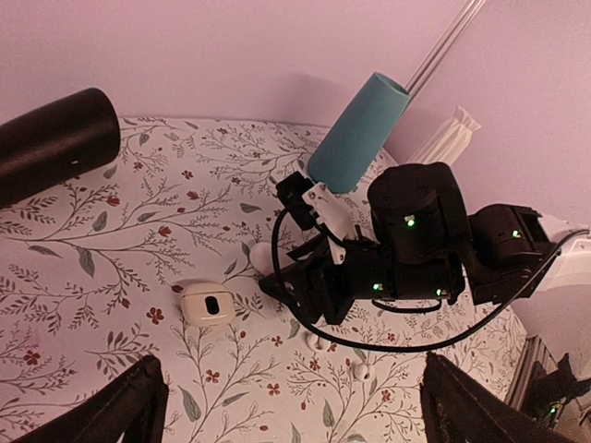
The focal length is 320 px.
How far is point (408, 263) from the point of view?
23.8 cm

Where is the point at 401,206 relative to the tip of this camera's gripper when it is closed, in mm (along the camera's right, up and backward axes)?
(75, 59, -115)

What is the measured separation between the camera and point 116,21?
1.019ft

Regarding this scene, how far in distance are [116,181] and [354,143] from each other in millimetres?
354

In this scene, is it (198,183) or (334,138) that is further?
(334,138)

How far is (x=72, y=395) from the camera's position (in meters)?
0.18

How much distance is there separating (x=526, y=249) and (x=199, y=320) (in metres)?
0.29

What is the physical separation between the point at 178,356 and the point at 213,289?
2.97 inches

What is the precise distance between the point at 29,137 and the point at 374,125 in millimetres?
459

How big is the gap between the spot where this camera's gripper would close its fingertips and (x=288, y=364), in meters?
0.23

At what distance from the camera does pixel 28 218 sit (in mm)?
257

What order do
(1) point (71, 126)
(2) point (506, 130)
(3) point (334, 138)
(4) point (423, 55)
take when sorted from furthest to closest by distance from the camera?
(4) point (423, 55)
(2) point (506, 130)
(3) point (334, 138)
(1) point (71, 126)

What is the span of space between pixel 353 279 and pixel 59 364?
0.910 ft

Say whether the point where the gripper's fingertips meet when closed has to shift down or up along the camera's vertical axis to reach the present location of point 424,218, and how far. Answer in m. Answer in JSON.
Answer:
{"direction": "up", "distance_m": 0.051}

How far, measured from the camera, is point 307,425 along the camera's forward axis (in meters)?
0.27

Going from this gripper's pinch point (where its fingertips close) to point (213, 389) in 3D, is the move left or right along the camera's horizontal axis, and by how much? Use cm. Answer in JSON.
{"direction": "left", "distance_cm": 7.2}

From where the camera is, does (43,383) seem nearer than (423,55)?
Yes

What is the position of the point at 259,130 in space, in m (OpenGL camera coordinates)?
(-0.063, 0.166, -0.588)

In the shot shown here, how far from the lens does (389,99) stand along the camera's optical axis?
1.430ft

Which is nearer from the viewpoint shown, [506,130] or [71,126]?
[71,126]

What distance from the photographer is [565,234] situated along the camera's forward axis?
21.8cm

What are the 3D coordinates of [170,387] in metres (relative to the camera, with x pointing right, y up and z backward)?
(-0.107, -0.149, -0.235)

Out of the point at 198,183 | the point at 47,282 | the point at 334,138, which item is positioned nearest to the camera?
the point at 47,282

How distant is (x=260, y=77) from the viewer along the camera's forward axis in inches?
20.82

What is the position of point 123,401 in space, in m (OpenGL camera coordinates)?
(-0.045, -0.049, -0.065)

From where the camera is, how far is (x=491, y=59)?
0.62 m

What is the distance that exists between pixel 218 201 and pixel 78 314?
232mm
